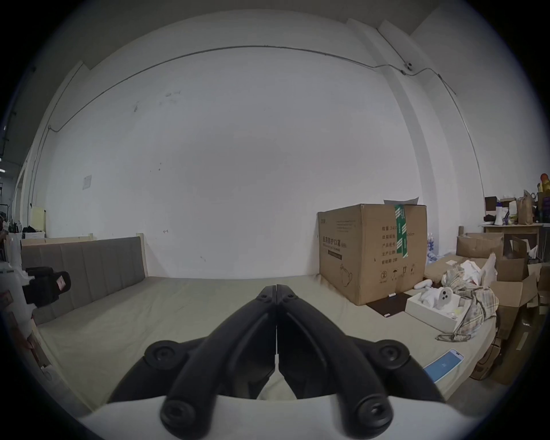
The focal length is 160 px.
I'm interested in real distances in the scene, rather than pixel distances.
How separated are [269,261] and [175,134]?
1.412 meters

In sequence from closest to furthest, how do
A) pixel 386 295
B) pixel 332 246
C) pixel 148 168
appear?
1. pixel 386 295
2. pixel 332 246
3. pixel 148 168

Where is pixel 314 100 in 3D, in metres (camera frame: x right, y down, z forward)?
(0.406, -1.213, 1.326)

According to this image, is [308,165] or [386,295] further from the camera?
[308,165]

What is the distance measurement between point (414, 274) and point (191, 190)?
1.661m

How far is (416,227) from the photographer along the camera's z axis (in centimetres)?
69.0

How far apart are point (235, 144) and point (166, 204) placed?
76.2 centimetres

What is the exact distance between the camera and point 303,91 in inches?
51.92

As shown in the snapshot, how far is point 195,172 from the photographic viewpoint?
3.932ft

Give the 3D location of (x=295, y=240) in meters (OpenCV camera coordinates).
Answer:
(0.160, 0.160, 1.262)

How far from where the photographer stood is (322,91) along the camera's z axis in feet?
4.395

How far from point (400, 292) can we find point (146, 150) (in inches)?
89.11

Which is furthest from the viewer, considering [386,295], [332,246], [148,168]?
[148,168]

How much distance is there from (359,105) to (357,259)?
172.7 centimetres

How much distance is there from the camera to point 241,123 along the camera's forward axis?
4.097ft

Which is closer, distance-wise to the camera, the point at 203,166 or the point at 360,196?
the point at 203,166

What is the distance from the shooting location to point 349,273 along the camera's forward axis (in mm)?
775

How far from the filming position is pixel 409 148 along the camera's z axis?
4.720ft

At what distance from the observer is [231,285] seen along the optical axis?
104.3 cm

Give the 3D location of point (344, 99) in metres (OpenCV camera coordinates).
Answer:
(0.762, -1.327, 1.360)

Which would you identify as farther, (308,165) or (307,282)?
(308,165)

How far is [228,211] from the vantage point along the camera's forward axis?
1.219m

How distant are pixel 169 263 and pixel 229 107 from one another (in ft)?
4.890
